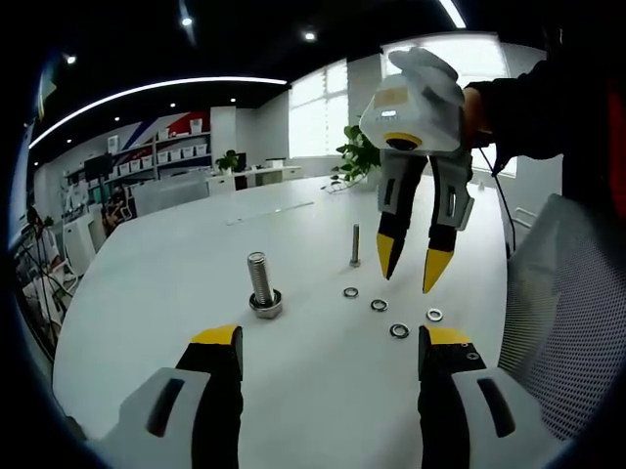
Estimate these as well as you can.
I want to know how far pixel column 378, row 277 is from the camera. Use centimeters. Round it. about 27 centimeters
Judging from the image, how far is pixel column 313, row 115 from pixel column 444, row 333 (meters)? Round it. about 4.22 meters
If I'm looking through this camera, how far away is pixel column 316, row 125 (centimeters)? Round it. about 352 centimeters
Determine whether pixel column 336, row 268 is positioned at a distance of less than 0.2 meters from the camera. no
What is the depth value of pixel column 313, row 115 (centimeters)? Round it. about 351 centimeters
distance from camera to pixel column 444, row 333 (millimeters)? about 86 millimeters
